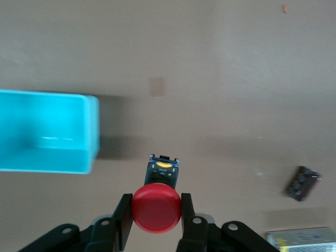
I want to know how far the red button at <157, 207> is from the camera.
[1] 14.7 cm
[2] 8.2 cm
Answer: 1
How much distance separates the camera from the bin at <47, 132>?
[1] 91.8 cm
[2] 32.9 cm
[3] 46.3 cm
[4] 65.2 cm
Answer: 2
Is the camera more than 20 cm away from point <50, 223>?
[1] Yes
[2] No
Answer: 1
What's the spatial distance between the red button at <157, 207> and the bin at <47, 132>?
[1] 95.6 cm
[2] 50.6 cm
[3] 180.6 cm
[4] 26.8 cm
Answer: 4
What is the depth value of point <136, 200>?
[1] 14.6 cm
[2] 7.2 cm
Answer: 1
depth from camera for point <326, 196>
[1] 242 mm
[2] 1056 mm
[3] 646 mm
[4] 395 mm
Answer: 4
